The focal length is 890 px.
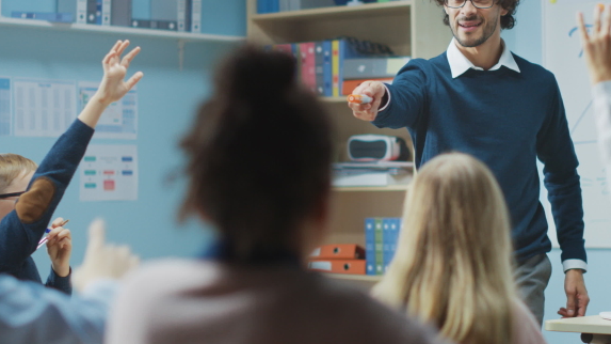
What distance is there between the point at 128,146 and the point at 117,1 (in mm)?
685

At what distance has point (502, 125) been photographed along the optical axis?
269 cm

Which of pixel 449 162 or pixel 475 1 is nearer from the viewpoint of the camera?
pixel 449 162

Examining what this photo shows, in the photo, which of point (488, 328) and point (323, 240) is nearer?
point (323, 240)

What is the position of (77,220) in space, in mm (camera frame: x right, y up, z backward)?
(-1029, -219, -4066)

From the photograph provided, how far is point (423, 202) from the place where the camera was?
139 cm

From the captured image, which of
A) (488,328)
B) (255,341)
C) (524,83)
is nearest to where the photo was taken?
(255,341)

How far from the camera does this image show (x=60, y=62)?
13.2ft

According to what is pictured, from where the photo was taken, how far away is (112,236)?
4258mm

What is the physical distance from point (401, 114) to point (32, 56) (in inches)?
79.3

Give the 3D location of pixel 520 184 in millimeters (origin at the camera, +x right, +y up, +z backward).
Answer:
(639, -36, -2630)

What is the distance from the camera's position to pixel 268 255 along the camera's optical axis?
2.75 ft

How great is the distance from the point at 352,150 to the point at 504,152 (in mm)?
1674

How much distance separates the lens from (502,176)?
2637 millimetres

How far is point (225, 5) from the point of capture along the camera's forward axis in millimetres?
4670

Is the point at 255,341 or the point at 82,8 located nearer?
the point at 255,341

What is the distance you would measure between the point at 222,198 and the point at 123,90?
1134 millimetres

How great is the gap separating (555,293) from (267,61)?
3.40 m

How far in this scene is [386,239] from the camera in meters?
4.24

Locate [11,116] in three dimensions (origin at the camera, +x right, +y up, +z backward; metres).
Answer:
(-1.26, 0.24, -3.85)

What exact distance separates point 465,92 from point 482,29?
21 cm

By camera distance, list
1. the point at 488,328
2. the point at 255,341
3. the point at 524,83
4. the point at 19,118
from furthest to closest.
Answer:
the point at 19,118
the point at 524,83
the point at 488,328
the point at 255,341

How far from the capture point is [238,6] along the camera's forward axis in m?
4.74
